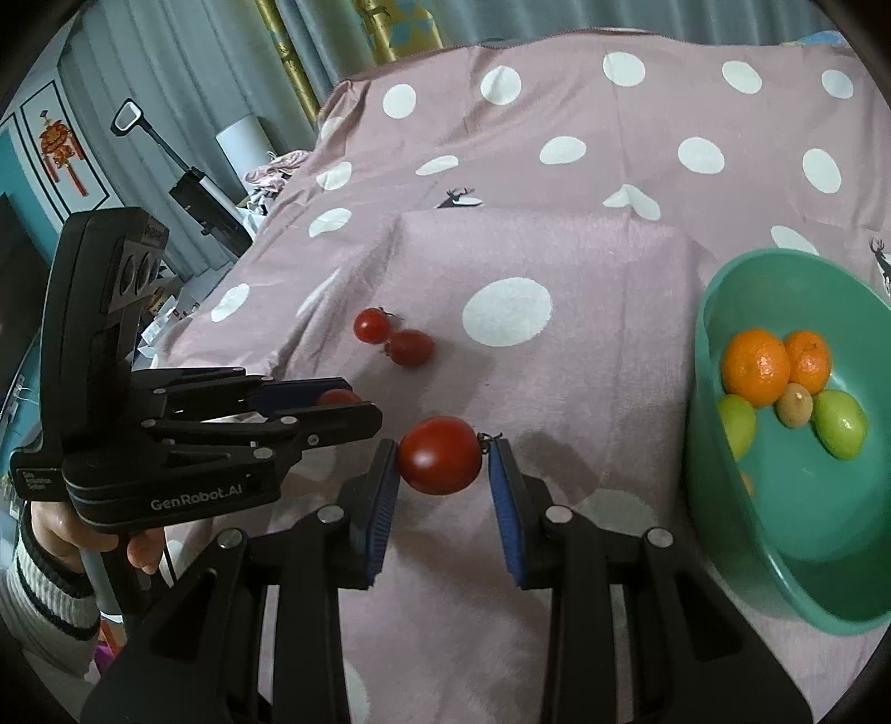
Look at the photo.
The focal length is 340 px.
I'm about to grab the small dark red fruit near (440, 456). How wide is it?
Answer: around 1.1 inches
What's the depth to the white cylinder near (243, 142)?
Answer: around 32.2 inches
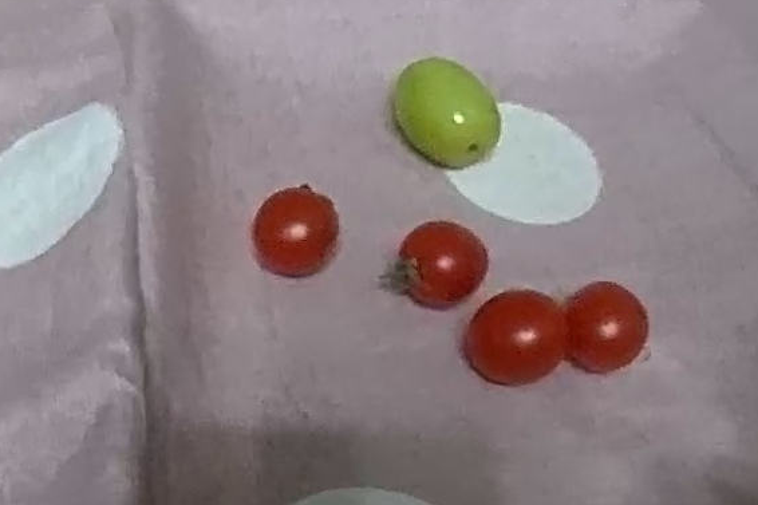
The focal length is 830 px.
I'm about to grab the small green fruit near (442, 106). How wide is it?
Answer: around 1.8 inches
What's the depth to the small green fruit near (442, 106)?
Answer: around 11.7 inches
